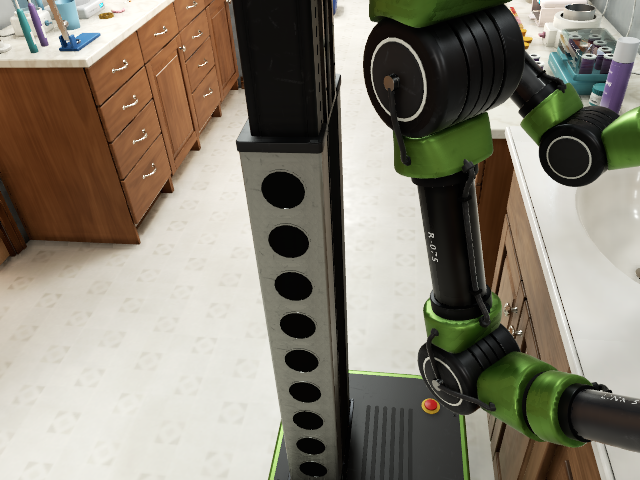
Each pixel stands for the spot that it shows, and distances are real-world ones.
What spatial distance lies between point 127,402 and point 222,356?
1.131 ft

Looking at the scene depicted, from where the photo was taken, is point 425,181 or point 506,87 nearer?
point 506,87

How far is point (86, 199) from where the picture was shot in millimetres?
2397

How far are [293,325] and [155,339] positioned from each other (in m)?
1.25

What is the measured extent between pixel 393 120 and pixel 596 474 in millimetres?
556

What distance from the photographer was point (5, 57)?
205.0 centimetres

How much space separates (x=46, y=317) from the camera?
217.1 cm

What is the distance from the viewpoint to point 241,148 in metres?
0.75

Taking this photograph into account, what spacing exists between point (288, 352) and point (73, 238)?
6.250 ft

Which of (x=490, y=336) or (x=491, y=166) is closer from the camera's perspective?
(x=490, y=336)

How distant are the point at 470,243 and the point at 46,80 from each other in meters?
1.99

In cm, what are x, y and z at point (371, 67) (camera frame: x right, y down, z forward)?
(5.1, -17.2, 54.8)

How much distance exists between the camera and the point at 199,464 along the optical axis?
5.365 feet

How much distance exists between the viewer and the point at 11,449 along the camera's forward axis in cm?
170.9

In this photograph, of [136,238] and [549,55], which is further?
[136,238]

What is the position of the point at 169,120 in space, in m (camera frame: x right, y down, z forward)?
(-0.751, -0.597, 2.745)

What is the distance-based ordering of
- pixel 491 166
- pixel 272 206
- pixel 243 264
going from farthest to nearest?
pixel 243 264 → pixel 491 166 → pixel 272 206

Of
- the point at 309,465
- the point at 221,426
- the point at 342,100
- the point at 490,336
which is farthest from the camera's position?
the point at 342,100

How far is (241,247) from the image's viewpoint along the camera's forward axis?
2.46 metres

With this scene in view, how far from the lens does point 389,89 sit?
1.706 feet

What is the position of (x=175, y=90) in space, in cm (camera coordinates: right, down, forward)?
(-73.6, -76.2, 280.2)

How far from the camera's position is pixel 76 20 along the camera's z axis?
2.29m

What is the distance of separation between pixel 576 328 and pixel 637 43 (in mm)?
934
